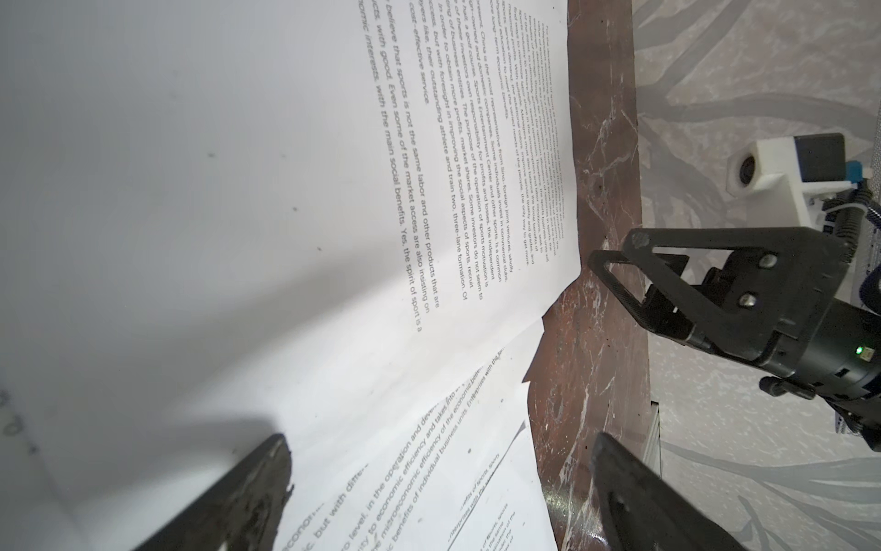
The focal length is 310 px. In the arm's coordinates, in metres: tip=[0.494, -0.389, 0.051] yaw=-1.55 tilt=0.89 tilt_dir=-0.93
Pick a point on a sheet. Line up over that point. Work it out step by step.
Sheet: at (289, 190)
Going straight down, the gripper lands at: (368, 414)
Offset right in the picture ≈ -0.029 m
Offset up in the picture ≈ 0.076 m
Picture right, in the arm's axes = (cos(yaw), sin(yaw)) = (cos(-1.55), sin(-1.55)) = (0.021, -1.000)
Picture up, in the arm's axes = (-sin(yaw), cos(yaw)) = (1.000, 0.021)
Move = offset right · picture right + offset up · picture up = -0.029 · (0.021, -1.000) + 0.076 · (1.000, 0.021) = (0.075, 0.031) m
Target = tip + move = (0.494, -0.389) + (0.075, 0.031) = (0.569, -0.358) m
Length of the move = √(0.075² + 0.031²) = 0.081 m
Lined up to begin with (within 0.02 m)? 0.081 ≥ 0.02, so no
